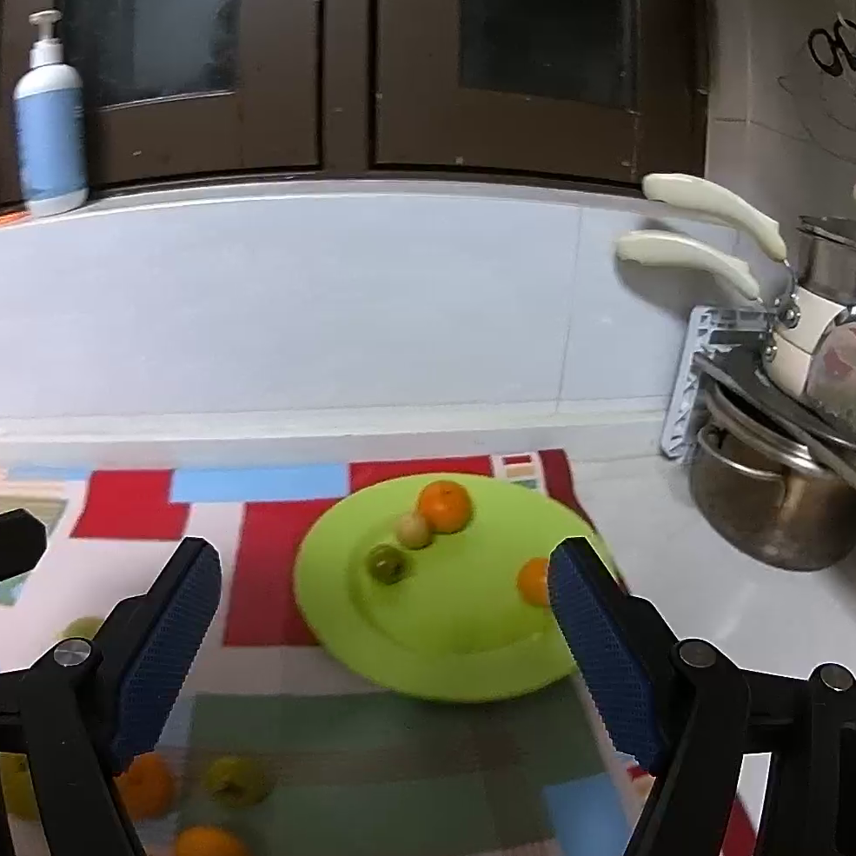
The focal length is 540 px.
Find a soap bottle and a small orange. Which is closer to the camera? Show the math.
Soap bottle: pixel (50, 90), depth ≈ 32.4 cm
Small orange: pixel (441, 502), depth ≈ 39.3 cm
Comparison: 32.4 < 39.3
Closer: soap bottle
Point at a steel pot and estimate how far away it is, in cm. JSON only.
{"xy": [759, 487], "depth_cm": 34.1}
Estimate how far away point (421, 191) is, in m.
0.409
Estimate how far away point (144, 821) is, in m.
0.186
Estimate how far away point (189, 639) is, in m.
0.093
